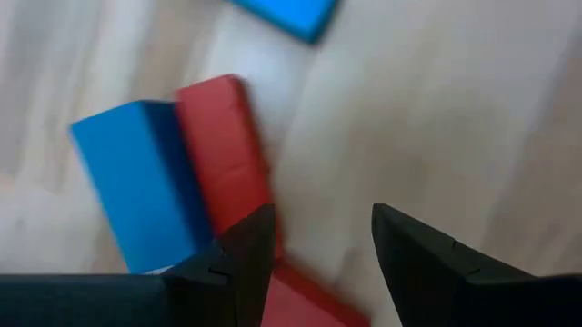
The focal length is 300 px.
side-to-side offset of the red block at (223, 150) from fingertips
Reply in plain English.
Lining my fingers up with the red block at (223, 150) takes a sideways move of 3.7 centimeters left.
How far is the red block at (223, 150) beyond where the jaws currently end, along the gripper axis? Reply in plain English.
The red block at (223, 150) lies ahead of the gripper tips, along the gripper axis, by 1.1 centimeters.
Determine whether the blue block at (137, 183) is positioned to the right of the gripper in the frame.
no
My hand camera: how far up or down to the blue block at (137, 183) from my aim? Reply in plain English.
The gripper-frame vertical offset from the gripper line to the blue block at (137, 183) comes out to 1.5 centimeters up.
